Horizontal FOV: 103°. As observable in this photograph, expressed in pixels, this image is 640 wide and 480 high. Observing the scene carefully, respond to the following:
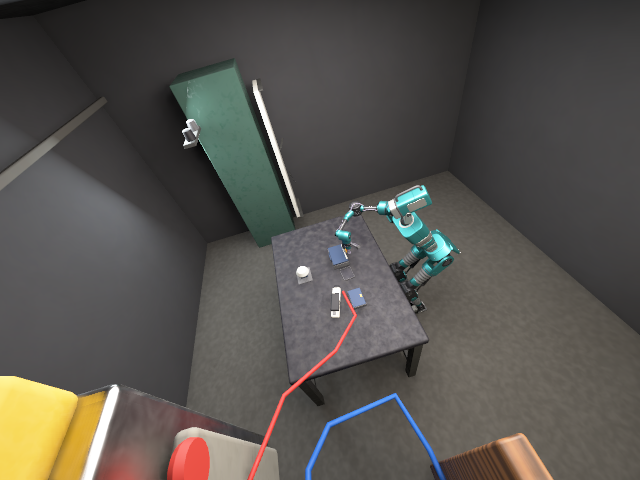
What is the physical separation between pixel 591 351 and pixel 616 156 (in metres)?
1.390

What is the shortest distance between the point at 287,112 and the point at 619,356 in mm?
3378

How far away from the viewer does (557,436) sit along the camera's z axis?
1.611 meters

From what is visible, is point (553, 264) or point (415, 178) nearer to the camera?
point (553, 264)

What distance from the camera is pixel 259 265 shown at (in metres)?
3.094

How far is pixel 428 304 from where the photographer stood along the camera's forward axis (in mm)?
2355

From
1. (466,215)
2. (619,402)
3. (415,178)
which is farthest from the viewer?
(415,178)

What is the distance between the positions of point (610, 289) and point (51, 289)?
12.419 feet

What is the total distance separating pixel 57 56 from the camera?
6.318 feet

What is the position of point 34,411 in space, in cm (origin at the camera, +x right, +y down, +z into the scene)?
(-47.5, 28.6, 42.4)

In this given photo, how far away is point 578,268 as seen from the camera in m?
2.190

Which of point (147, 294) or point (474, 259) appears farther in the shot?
point (474, 259)

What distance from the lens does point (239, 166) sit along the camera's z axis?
2495 mm

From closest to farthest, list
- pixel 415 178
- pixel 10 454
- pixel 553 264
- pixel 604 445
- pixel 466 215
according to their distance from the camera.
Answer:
1. pixel 10 454
2. pixel 604 445
3. pixel 553 264
4. pixel 466 215
5. pixel 415 178

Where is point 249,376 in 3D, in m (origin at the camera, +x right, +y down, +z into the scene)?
(-0.616, 1.194, 2.229)

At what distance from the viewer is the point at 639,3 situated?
1.406 meters

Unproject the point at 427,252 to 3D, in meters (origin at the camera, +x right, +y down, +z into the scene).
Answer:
(0.789, 0.092, 1.871)

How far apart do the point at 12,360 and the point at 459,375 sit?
2.610 metres

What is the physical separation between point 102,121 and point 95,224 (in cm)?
103.4

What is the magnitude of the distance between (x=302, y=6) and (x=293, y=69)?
0.447m

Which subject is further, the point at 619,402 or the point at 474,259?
the point at 474,259

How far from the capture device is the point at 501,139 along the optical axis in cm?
257.1

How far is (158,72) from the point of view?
7.167ft
